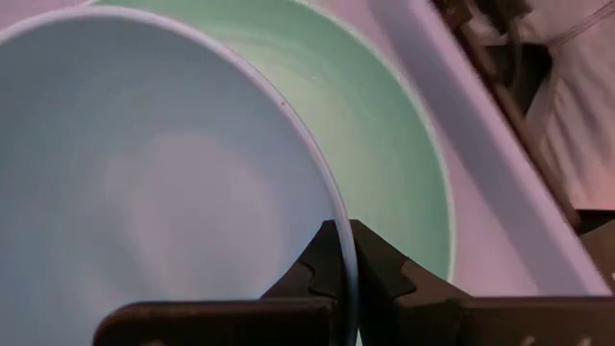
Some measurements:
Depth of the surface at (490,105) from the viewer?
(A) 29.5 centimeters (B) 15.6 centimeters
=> B
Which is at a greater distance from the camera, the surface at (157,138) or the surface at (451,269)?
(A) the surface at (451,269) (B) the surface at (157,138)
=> A
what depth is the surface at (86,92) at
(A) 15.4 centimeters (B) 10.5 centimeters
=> B
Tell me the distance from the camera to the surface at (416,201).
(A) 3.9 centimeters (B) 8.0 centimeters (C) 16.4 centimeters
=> C
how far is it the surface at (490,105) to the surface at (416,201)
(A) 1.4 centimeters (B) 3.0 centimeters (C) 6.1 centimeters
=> C
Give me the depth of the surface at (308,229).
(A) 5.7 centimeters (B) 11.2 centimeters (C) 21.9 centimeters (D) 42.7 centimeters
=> B
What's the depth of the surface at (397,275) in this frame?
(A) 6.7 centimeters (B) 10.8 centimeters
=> A
